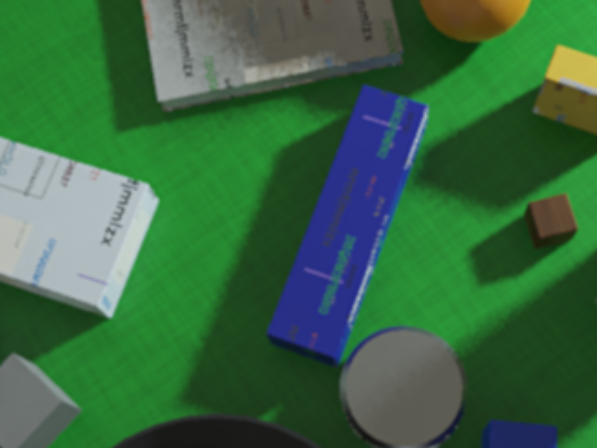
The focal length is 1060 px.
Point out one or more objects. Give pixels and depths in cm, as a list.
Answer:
- block [550, 220]: 73.6 cm

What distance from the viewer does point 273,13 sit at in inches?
31.87

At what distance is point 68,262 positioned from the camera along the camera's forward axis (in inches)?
29.28

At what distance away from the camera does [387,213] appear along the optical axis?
73.5 centimetres

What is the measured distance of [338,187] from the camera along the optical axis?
2.440 feet

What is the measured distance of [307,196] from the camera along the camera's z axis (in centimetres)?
78.4

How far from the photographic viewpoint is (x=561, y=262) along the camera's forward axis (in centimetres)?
75.4

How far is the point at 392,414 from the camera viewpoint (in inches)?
27.41

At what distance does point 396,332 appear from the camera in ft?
2.34
